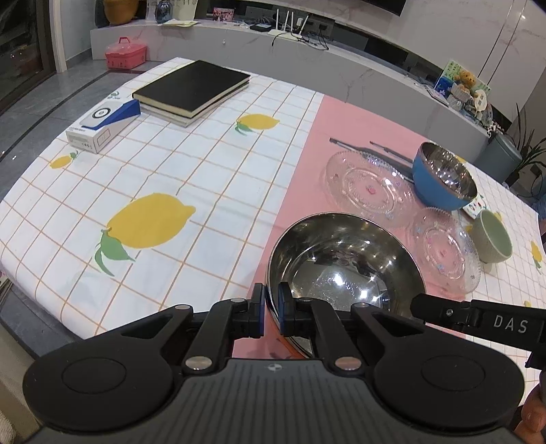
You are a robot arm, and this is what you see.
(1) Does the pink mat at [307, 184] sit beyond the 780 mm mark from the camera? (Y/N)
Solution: N.
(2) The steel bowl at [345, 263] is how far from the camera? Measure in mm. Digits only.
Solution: 206
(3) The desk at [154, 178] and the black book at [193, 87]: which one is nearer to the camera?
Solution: desk
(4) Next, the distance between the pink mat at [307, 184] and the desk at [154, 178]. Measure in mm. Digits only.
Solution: 200
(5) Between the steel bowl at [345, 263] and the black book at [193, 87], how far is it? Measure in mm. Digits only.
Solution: 396
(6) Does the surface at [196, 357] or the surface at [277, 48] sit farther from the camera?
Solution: surface at [277, 48]
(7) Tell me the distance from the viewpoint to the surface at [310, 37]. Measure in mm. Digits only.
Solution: 1249
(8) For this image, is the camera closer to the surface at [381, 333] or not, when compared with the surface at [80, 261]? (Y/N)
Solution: Y.
